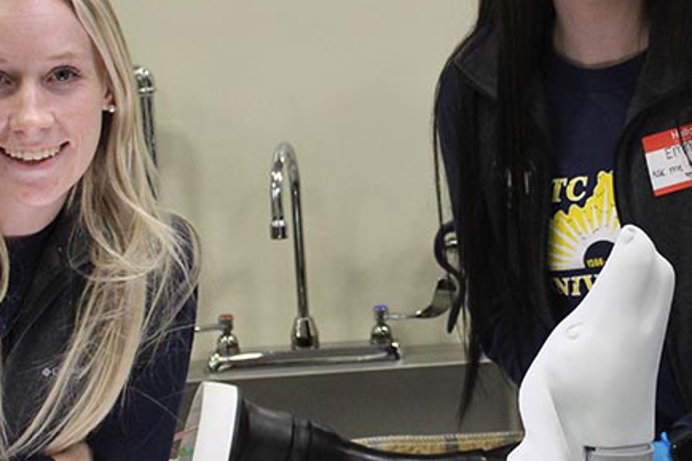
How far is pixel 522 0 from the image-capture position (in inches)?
74.7

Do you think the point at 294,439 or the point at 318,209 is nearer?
the point at 294,439

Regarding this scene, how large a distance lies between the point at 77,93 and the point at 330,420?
114 centimetres

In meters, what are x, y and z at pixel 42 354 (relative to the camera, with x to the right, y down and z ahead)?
(-0.33, 0.13, 1.65)

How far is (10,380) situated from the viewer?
164cm

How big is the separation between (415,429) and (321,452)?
886mm

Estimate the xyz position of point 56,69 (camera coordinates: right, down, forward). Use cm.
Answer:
(-31, -17, 163)

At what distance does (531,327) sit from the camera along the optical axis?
6.29ft

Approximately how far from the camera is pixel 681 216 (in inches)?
71.2

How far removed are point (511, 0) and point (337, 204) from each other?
88 cm

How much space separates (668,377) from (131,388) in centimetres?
67

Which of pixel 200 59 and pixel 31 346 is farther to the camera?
pixel 200 59

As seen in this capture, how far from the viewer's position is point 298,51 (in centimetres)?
267

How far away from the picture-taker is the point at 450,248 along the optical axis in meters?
2.61

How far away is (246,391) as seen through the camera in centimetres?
261

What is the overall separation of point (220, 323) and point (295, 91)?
435mm

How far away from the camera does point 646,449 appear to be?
1.36m

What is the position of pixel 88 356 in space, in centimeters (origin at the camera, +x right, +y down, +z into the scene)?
(-28, 14, 167)

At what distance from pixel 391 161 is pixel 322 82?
19 cm

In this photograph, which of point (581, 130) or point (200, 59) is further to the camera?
point (200, 59)

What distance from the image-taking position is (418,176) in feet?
8.89
